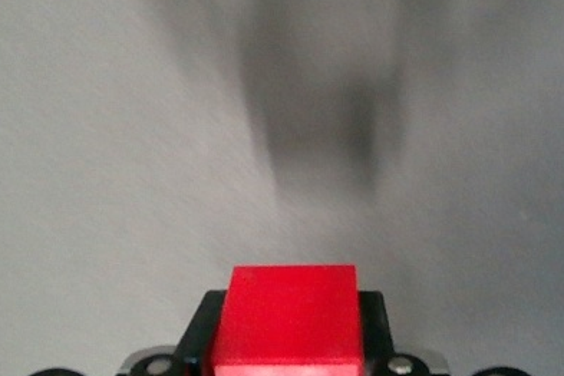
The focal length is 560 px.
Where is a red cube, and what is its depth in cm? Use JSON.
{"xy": [287, 352], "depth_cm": 12.6}
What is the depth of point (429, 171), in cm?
19.7
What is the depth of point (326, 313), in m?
0.137
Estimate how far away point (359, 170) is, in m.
0.195
